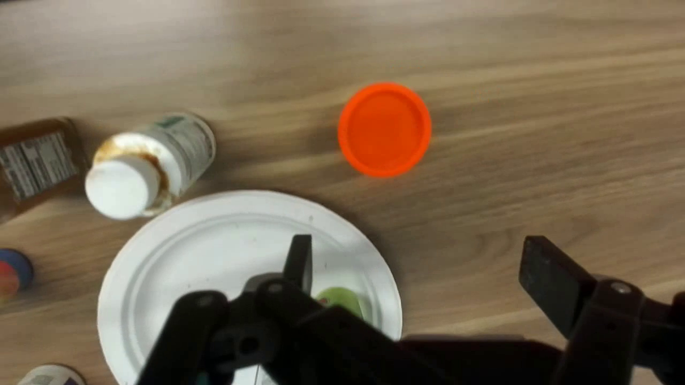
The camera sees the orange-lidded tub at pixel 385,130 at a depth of 216 millimetres.
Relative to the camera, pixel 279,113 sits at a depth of 259 millimetres.
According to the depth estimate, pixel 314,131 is 265 millimetres from the camera.
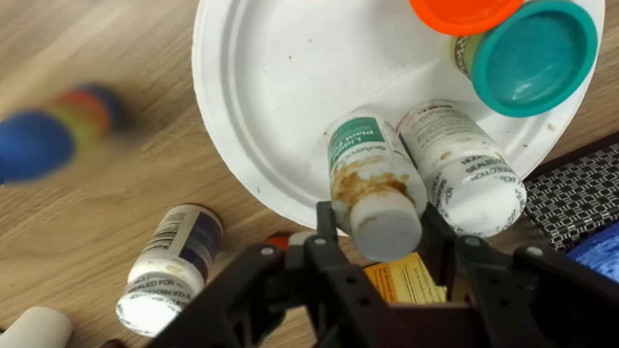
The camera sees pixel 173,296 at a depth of 202 millimetres.
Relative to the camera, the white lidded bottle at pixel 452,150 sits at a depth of 166 millimetres.
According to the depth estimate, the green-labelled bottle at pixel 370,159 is 158 millimetres from the camera.
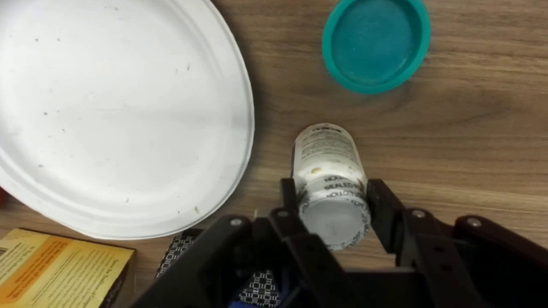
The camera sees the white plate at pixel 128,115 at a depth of 232 millimetres.
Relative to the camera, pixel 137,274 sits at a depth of 304 millimetres.
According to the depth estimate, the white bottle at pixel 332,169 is 169 millimetres from the camera.
